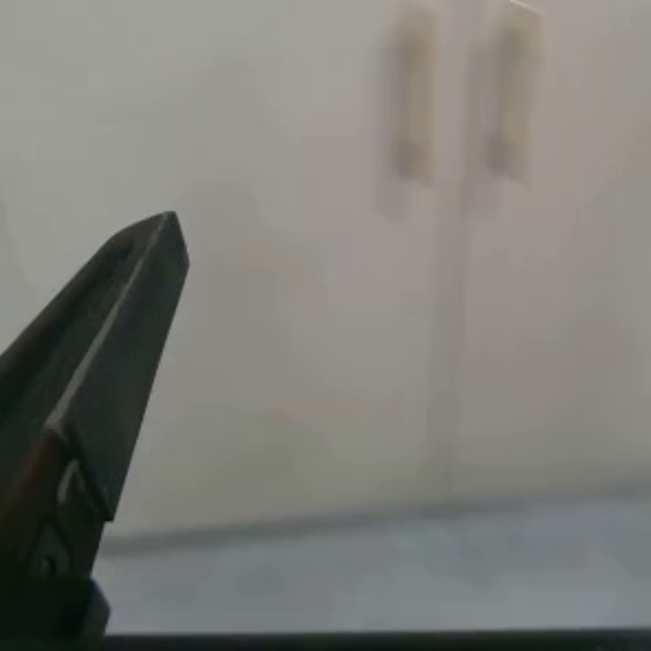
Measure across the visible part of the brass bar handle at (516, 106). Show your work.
Actual size ≈ 13.8 cm
Opposite edges: (510, 176), (525, 5)
Apparent size = sqrt((525 - 510)^2 + (176 - 5)^2) = 172 px
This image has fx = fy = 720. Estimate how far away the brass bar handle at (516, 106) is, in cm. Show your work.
Depth = focal length * actual size / apparent size = 720 * 13.8 / 172 = 57.8 cm
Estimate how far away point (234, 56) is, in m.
0.519
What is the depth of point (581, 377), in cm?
76.6
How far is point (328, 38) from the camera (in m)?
0.524
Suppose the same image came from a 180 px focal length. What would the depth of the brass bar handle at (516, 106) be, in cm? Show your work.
Depth = focal length * actual size / apparent size = 180 * 13.8 / 172 = 14.4 cm
